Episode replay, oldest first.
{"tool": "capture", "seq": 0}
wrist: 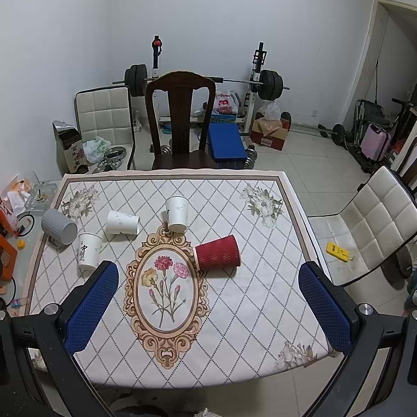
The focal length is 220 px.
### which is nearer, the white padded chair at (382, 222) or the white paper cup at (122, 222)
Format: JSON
{"answer": "white paper cup"}

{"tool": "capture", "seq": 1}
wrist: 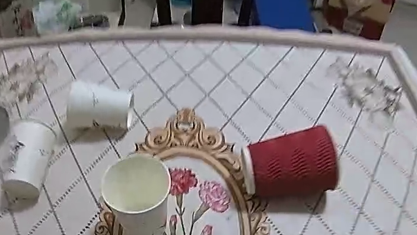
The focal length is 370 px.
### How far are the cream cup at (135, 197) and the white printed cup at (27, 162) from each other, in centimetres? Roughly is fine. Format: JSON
{"answer_cm": 17}

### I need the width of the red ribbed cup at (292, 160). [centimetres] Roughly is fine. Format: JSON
{"answer_cm": 10}

